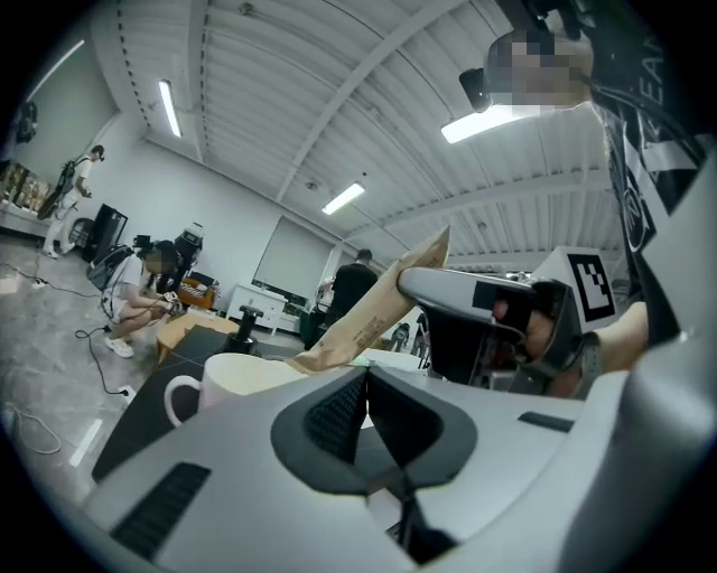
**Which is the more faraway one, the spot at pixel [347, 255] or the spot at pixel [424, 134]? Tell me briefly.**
The spot at pixel [347, 255] sits farther back.

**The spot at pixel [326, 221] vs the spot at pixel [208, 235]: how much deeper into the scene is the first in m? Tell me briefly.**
I'd say 1.29 meters.

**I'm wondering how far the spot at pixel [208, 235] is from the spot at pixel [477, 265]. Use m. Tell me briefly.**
About 5.90 meters, straight-line.

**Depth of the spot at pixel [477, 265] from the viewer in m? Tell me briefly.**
It's roughly 3.51 meters from the lens.

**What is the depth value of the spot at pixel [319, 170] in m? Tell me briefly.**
Maybe 2.41 meters.

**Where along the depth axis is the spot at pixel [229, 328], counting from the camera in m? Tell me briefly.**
Approximately 1.29 meters.

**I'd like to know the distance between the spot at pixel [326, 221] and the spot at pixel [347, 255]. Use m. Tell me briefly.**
They're about 1.17 meters apart.

